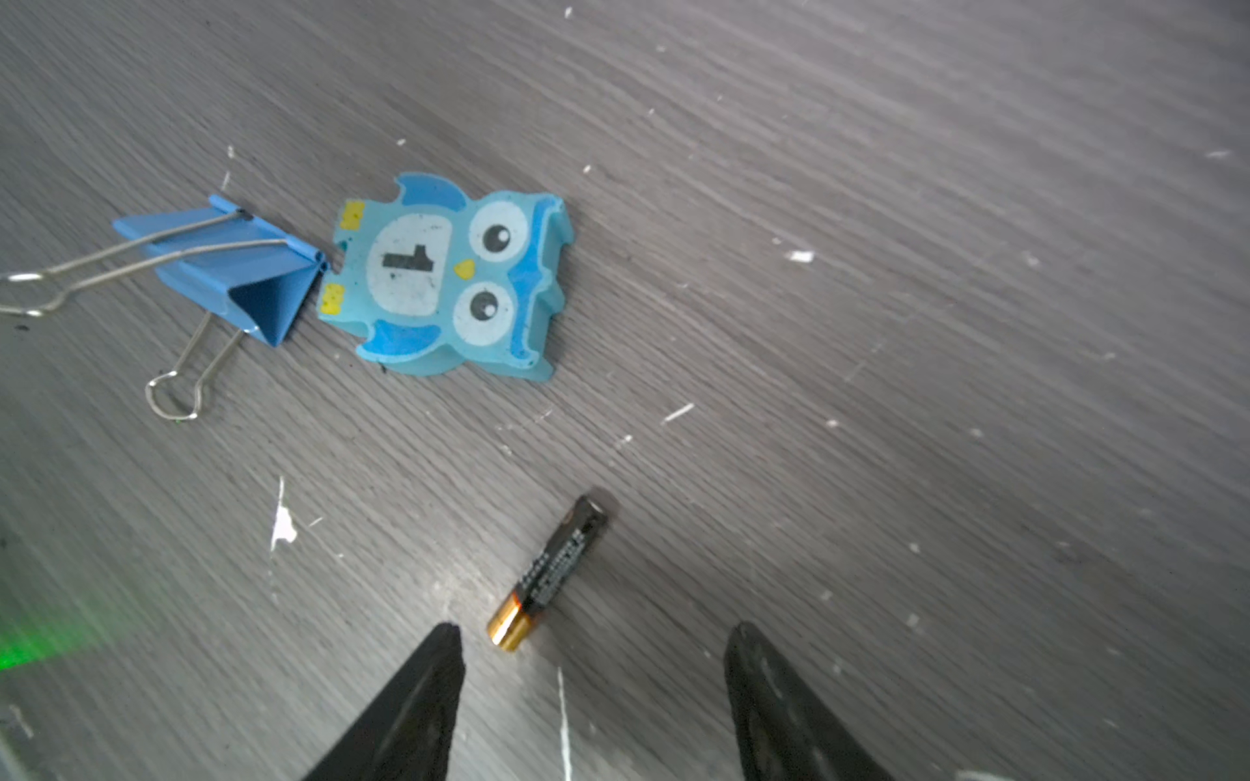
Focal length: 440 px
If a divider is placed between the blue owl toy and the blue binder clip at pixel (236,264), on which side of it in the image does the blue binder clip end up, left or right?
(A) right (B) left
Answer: (B) left
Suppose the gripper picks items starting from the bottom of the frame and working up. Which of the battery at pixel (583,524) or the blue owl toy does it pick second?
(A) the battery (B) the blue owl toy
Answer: (B) the blue owl toy
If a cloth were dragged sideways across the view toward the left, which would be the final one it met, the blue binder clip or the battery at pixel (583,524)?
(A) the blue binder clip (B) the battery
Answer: (A) the blue binder clip
